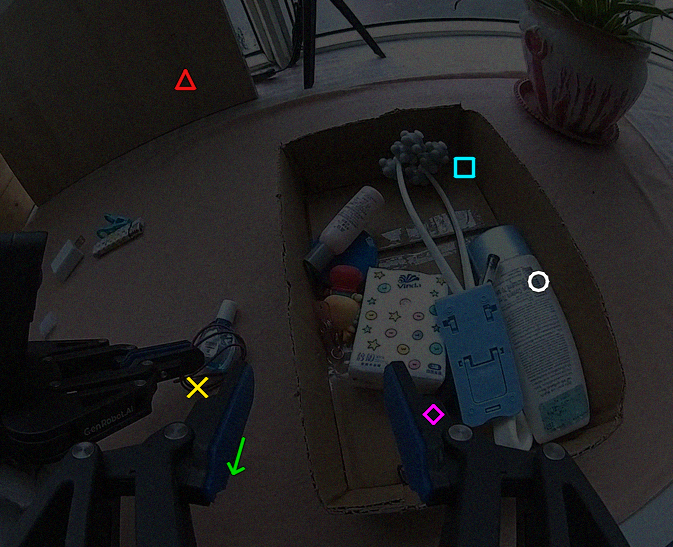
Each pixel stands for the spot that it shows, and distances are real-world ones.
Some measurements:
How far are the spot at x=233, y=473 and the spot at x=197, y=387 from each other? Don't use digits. Seven centimetres.
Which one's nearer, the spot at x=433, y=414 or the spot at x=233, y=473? The spot at x=433, y=414.
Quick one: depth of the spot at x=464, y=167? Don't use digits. Twenty-seven centimetres.
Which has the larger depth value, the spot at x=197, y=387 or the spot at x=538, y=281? The spot at x=197, y=387.
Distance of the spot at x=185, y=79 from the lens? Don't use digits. Thirty-nine centimetres.
